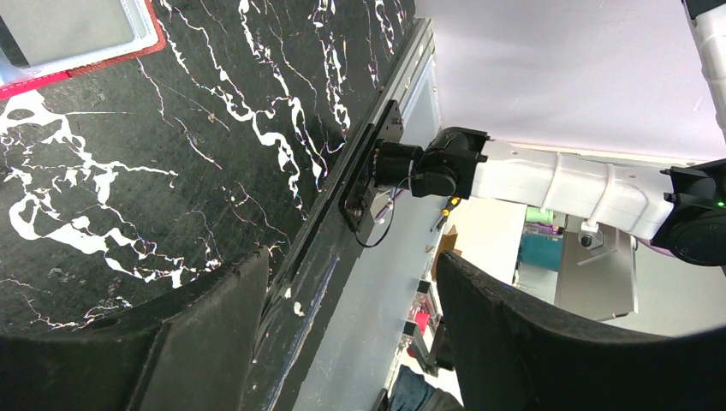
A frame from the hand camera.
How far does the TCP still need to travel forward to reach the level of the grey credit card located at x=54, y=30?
81mm
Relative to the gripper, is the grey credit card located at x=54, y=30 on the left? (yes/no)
Yes
